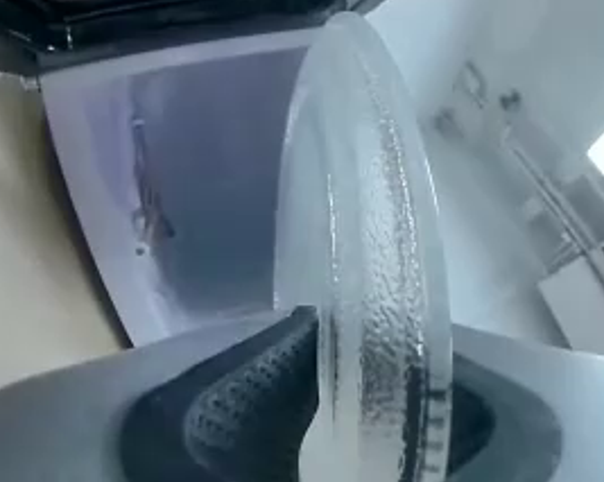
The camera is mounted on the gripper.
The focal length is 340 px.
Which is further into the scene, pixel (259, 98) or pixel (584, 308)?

pixel (584, 308)

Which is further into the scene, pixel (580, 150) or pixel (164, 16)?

pixel (580, 150)

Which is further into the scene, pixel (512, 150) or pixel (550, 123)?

pixel (512, 150)

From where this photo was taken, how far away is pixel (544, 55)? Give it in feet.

~6.0 ft

